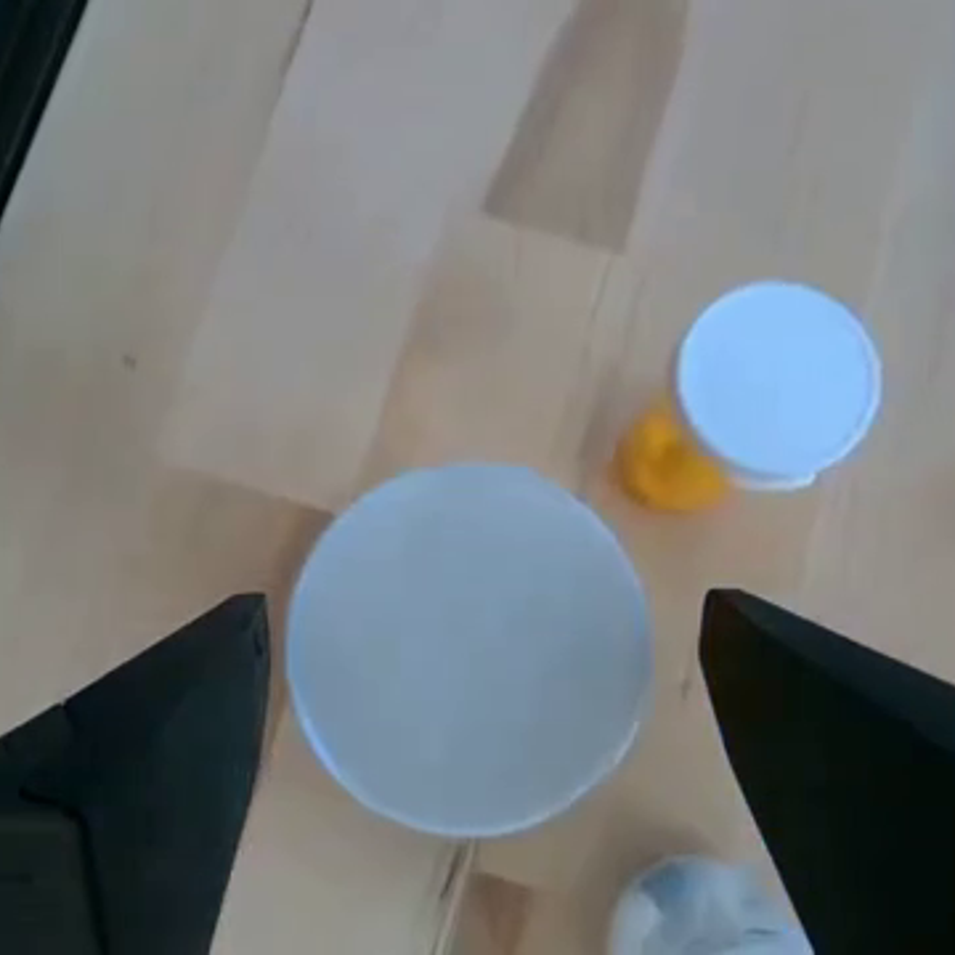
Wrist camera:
Suppose someone mistakenly exchanged the positions of the white cap at <465, 645> and the smaller orange bottle at <773, 399>. Would the white cap at <465, 645> end up on the left or right of the smaller orange bottle at <773, 399> from this camera's view? -> right
If the robot exchanged the positions of the smaller orange bottle at <773, 399> and the white cap at <465, 645>, would the white cap at <465, 645> appear on the left or right of the smaller orange bottle at <773, 399>? -> right
